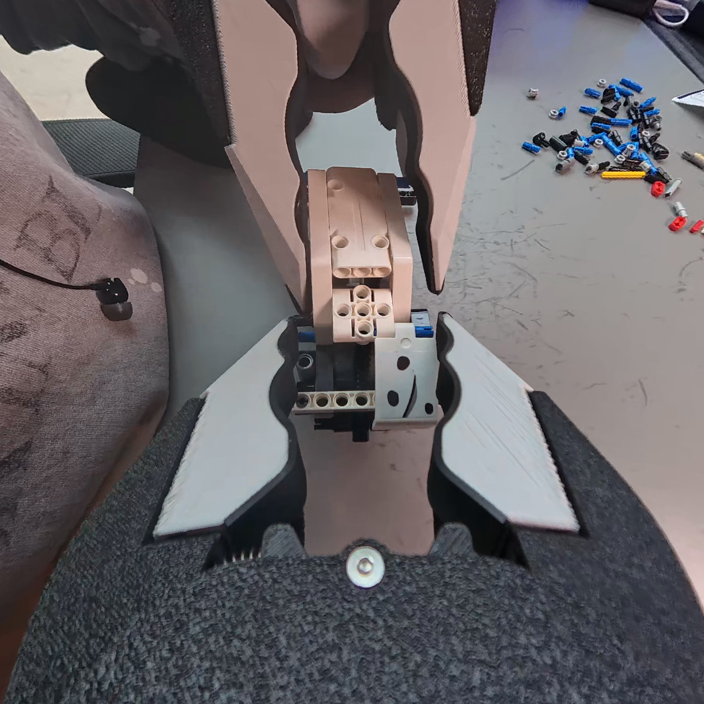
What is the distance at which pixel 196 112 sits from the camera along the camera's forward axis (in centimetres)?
26.9

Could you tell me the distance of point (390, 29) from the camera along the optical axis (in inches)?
4.16

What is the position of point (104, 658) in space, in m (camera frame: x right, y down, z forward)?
(-0.031, 0.039, 0.045)

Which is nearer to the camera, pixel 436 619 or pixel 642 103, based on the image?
pixel 436 619

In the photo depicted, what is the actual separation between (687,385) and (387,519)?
0.21 metres

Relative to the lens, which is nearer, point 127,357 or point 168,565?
point 168,565

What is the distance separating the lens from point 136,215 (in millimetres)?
224

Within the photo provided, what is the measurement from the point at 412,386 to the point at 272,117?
0.343 ft

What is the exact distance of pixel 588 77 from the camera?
34.5 centimetres

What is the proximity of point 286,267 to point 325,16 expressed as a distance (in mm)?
92

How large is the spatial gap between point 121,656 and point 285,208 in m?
0.12

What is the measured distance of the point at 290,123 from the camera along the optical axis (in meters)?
0.12

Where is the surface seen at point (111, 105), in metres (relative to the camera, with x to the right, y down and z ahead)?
(-0.194, -0.201, 0.284)

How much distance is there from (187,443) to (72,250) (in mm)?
154

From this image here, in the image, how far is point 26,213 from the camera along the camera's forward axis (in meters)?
0.16

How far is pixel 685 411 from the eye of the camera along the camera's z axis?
0.20 meters

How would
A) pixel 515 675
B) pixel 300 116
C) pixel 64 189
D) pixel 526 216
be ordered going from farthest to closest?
pixel 300 116, pixel 526 216, pixel 64 189, pixel 515 675

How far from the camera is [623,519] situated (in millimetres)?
60

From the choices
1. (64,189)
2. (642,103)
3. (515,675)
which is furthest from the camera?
(642,103)

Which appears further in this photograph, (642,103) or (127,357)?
(642,103)

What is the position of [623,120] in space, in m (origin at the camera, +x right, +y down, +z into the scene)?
(0.264, -0.224, 0.309)

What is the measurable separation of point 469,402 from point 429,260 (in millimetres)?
70

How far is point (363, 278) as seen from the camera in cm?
13.9
